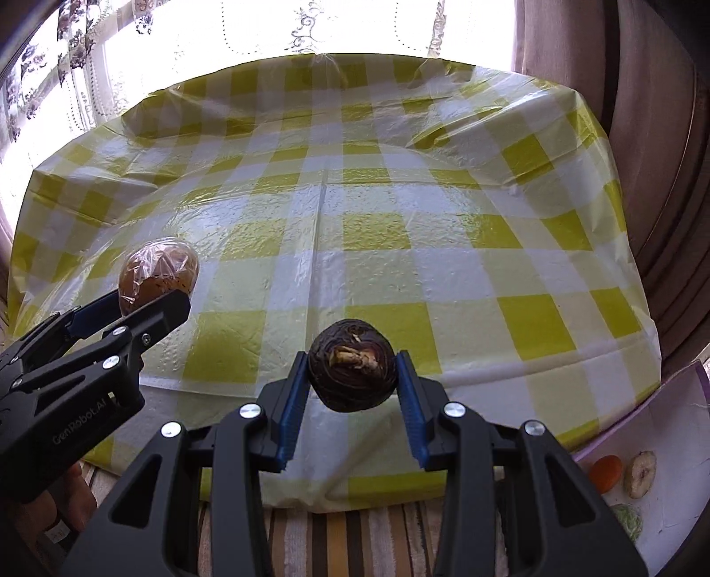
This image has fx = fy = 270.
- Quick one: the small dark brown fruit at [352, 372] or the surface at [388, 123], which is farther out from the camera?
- the surface at [388, 123]
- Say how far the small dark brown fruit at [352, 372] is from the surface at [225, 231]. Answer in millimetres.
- approx. 218 millimetres
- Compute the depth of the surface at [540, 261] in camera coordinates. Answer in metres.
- approx. 0.212 metres
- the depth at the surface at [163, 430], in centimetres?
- approx. 6.1 centimetres
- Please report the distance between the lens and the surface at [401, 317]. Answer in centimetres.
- approx. 17.9 centimetres
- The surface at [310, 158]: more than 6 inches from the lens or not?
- yes
